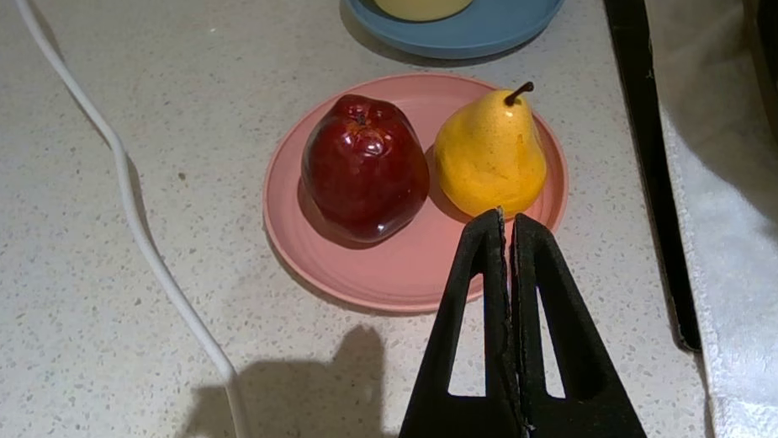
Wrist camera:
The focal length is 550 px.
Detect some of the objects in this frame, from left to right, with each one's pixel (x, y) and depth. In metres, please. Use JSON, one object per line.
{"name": "red apple", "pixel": [365, 171], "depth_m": 0.298}
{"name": "pink plate", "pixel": [407, 272], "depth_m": 0.337}
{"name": "yellow pear", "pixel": [489, 153], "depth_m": 0.313}

